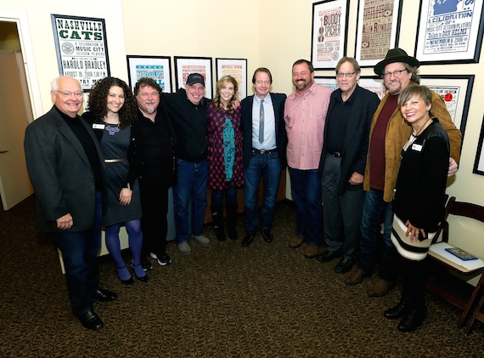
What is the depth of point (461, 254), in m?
2.400
